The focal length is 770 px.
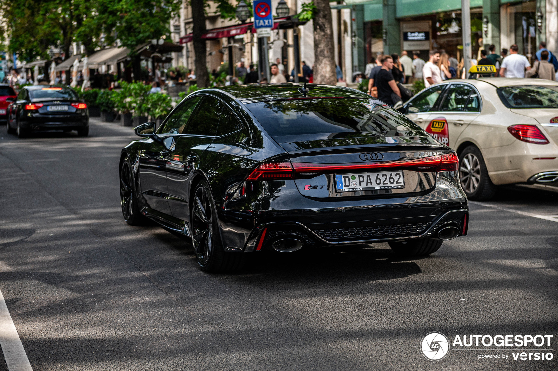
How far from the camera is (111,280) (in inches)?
228

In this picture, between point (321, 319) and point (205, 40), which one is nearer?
point (321, 319)

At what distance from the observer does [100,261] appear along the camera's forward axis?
6438 mm

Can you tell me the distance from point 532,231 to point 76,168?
8799 millimetres

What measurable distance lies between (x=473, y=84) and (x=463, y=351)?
6.48 meters

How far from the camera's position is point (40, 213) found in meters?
8.97

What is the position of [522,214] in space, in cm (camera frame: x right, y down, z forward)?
(267, 32, 837)

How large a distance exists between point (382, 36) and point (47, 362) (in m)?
31.2

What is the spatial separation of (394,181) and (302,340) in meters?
1.55

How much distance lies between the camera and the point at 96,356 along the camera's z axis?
13.4 feet

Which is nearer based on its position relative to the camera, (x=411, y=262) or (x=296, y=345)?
(x=296, y=345)

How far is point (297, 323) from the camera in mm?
4551

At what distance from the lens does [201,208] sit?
19.5 ft

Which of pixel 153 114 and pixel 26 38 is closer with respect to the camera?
pixel 153 114

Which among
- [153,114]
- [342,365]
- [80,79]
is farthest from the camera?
[80,79]

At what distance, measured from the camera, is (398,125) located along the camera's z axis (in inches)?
231

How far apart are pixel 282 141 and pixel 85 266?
6.86ft

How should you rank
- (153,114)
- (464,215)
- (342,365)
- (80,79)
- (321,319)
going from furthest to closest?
1. (80,79)
2. (153,114)
3. (464,215)
4. (321,319)
5. (342,365)

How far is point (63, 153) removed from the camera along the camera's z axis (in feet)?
55.4

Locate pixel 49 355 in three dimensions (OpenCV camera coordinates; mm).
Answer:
(-1236, 919, 4129)

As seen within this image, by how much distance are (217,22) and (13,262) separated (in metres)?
44.3

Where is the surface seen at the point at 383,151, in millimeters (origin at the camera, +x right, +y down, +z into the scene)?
(729, -234, 5316)

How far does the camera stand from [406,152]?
5375mm
